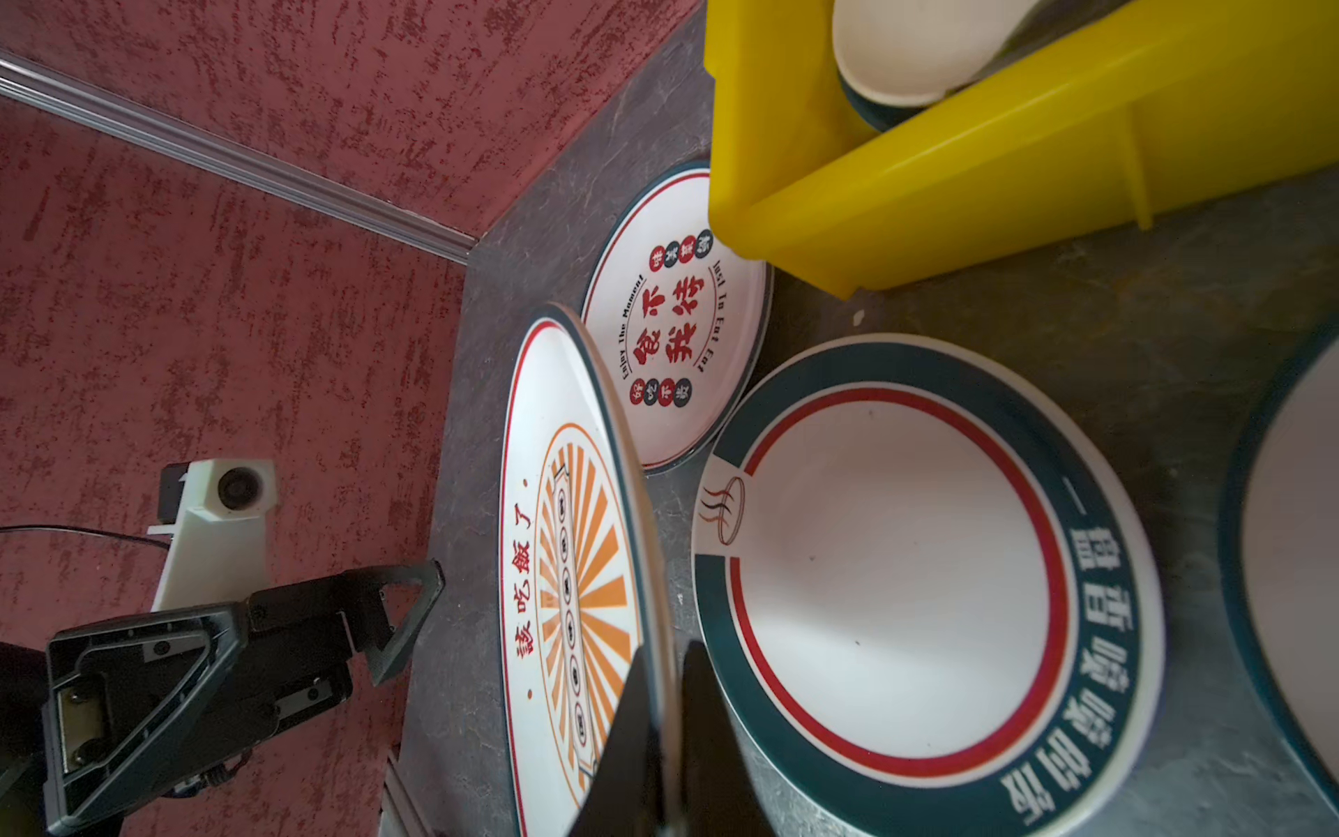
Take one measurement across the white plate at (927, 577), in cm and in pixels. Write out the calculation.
Real size ≈ 17.9 cm
Edge pixels: (694, 585), (1158, 585)
Size in the image = 1158 - 694 = 464 px
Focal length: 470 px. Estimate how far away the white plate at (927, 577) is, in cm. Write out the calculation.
Distance = focal length · real size / size in the image = 470 · 17.9 / 464 = 18.1 cm
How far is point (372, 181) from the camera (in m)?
0.678
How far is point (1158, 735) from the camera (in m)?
0.136
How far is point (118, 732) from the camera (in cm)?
17.4
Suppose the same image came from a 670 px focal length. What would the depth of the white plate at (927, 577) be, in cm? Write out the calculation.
Distance = focal length · real size / size in the image = 670 · 17.9 / 464 = 25.8 cm
